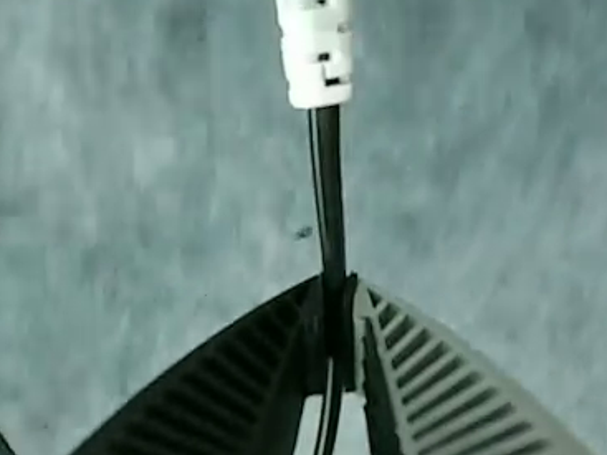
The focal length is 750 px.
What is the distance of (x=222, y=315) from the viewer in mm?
175

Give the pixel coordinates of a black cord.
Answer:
(328,192)

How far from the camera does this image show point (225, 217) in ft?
0.514

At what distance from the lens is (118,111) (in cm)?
14.1

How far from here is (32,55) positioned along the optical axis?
0.134 m

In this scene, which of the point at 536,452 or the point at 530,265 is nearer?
the point at 536,452

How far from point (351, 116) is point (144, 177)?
4.3 cm

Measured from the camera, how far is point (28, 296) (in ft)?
0.563

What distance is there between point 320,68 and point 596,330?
4.29 inches

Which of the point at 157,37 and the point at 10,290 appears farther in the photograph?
the point at 10,290

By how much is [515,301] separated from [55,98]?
0.356 ft

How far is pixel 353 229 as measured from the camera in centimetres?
16.0

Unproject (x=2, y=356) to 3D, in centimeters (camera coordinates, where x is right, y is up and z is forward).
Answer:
(-7.0, -3.0, 18.4)

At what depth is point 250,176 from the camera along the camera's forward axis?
15.0 cm

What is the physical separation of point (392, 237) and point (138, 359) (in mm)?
69

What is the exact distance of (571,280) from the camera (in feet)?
0.557

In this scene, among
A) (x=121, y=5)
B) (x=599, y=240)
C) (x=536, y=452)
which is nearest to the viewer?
(x=536, y=452)

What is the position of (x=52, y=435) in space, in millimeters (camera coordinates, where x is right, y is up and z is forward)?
(-64, -53, 203)
